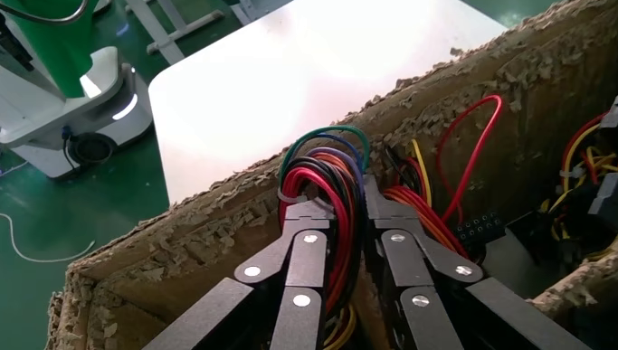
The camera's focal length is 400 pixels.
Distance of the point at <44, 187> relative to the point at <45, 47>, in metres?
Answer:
approx 1.202 m
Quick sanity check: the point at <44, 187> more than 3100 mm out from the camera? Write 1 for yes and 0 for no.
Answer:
0
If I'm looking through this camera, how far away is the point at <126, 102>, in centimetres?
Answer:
It's 184.5 cm away.
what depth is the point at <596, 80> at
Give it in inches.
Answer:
Estimated at 8.2 in.
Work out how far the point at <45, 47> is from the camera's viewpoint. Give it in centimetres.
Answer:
Roughly 120.8 cm from the viewpoint.
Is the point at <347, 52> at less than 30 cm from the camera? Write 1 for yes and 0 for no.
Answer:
0
